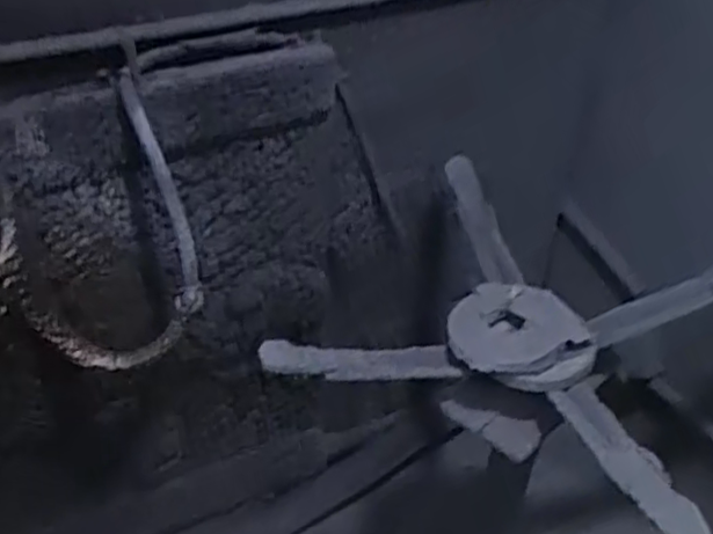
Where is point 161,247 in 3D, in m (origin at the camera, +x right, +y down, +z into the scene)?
(-0.282, -0.029, 1.102)

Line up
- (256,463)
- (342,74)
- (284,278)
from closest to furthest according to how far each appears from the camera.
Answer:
(342,74) < (284,278) < (256,463)

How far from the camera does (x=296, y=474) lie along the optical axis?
5.364 feet

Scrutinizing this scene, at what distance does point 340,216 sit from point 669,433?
0.800 metres

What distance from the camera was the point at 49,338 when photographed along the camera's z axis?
39.20 inches

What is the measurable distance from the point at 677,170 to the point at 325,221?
783 millimetres

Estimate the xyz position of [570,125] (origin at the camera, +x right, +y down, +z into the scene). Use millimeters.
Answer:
(416, -276, 1539)

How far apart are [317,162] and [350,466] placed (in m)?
0.784

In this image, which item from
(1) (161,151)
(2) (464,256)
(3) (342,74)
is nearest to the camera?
(1) (161,151)

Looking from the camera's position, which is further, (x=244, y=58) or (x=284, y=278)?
(x=284, y=278)

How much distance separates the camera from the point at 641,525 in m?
1.662

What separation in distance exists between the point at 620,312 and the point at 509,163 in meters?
0.555

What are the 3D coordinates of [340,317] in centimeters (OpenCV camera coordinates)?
(-3.0, 9.1, 137.9)

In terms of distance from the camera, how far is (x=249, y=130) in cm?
108.7

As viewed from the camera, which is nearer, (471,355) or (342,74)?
(471,355)

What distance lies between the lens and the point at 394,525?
173.6 cm

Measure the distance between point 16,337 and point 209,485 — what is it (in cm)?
65.9

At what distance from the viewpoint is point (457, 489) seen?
1.775m

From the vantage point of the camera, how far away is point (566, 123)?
1.533 m

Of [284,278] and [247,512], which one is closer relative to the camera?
[284,278]

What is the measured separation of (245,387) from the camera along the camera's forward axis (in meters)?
1.409

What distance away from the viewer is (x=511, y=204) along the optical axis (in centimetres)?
165.4

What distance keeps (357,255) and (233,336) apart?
25.4cm
